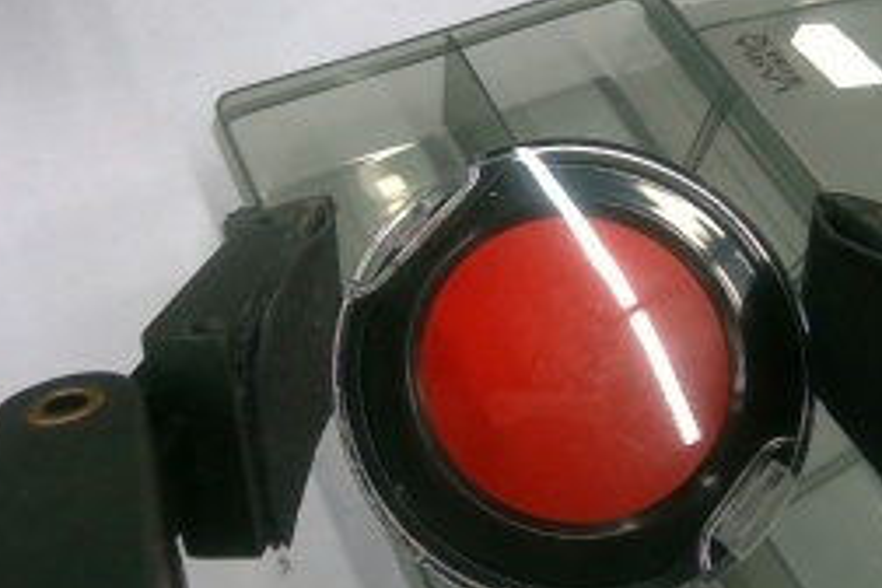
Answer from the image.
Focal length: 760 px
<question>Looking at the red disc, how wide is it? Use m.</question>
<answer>roughly 0.034 m</answer>
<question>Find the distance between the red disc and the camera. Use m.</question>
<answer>Depth: 0.083 m.</answer>
